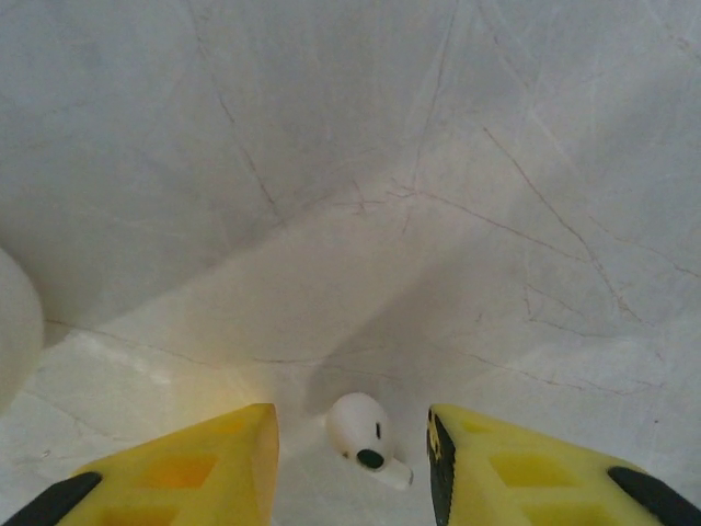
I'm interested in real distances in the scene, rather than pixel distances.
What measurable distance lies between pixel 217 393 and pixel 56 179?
5.1 centimetres

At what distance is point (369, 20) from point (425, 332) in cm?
6.0

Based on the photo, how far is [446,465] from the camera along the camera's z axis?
77mm

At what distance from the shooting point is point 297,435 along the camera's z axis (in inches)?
3.88

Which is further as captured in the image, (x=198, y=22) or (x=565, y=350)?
(x=565, y=350)

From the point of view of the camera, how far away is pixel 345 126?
0.073m

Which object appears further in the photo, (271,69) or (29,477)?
(29,477)

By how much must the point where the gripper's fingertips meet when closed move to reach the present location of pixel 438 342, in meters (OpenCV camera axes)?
(0.019, -0.018, 0.001)

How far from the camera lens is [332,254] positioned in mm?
82

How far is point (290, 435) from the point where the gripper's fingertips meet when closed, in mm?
16

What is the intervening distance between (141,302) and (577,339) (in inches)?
3.70

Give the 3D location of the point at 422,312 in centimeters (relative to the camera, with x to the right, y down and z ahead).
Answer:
(1.6, 1.0, 9.0)

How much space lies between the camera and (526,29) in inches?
2.79

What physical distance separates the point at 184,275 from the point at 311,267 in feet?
0.078

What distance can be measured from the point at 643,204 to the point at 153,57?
0.095 meters

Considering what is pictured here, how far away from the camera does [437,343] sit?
0.307 ft

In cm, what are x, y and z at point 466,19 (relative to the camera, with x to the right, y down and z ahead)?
(2.0, -4.0, 6.9)

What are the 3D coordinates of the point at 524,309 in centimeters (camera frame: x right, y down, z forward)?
(3.9, 1.0, 9.3)

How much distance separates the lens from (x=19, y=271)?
72 millimetres

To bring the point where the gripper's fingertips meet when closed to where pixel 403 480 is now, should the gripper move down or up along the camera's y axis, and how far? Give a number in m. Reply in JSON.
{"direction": "down", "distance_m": 0.019}

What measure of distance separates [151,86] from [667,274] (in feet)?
0.360

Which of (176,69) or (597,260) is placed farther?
(597,260)

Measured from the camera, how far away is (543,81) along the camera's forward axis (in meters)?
0.075

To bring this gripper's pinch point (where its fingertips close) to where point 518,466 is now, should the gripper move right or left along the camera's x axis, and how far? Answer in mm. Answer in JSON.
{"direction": "right", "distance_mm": 27}

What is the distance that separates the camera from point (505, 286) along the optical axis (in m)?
0.090
